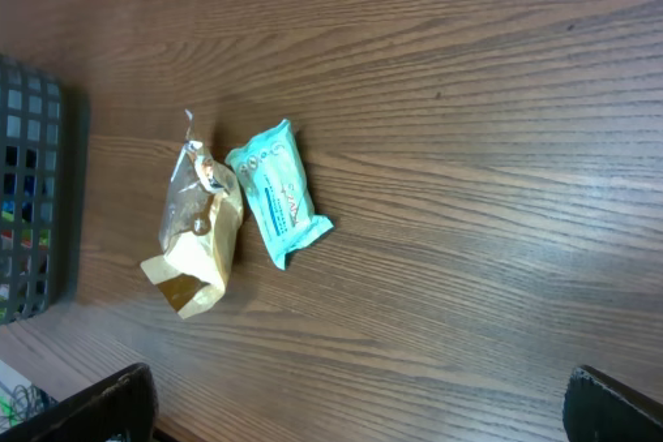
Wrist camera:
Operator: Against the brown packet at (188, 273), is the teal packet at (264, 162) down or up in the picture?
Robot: Up.
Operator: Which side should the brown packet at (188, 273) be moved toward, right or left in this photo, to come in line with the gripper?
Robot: Right.
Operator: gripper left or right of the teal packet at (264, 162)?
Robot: Right.
